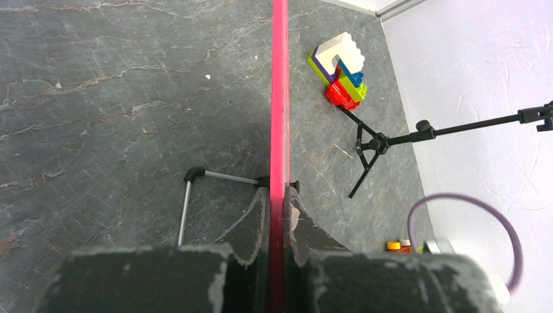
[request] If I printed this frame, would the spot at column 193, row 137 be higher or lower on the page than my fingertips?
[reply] In the frame, the spot at column 193, row 137 appears higher than the fingertips.
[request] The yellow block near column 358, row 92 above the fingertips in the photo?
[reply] Yes.
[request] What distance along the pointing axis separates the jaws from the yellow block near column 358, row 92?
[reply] 0.350 m in the pointing direction.
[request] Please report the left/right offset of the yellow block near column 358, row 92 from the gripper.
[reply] 0.150 m right.
